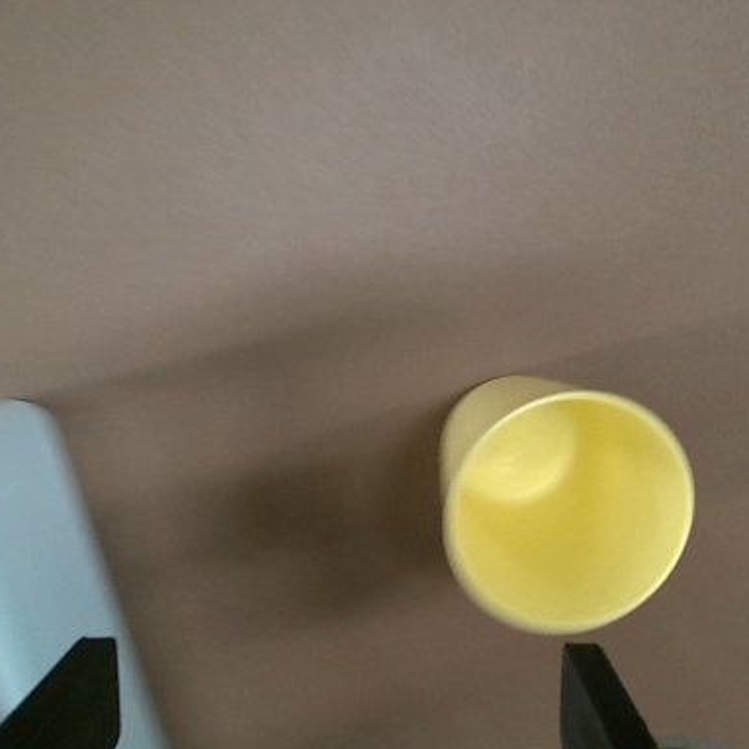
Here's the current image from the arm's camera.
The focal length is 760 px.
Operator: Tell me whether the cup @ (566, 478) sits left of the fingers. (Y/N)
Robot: N
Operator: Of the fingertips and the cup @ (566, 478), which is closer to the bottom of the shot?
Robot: the fingertips
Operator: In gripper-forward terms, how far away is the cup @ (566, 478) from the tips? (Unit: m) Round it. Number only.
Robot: 0.14
